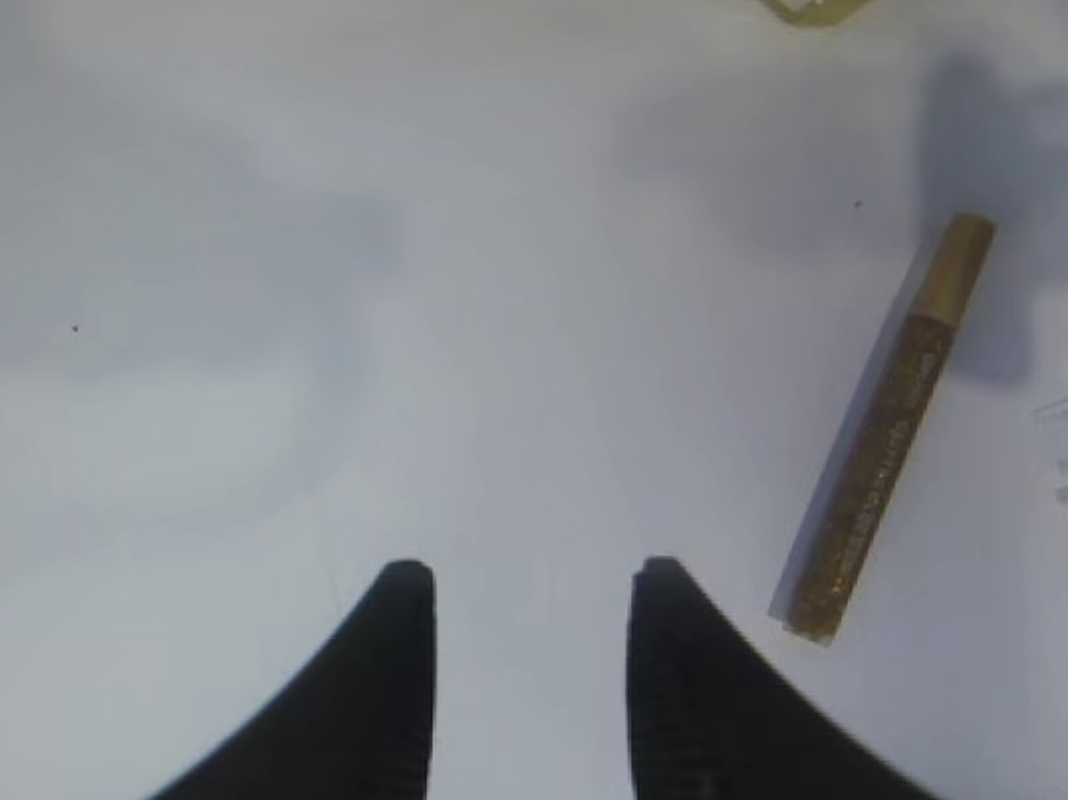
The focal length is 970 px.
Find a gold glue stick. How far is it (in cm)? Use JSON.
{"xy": [890, 433], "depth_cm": 27.9}
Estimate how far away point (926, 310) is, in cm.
28.1
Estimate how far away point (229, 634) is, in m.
0.28
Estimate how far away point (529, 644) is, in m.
0.28
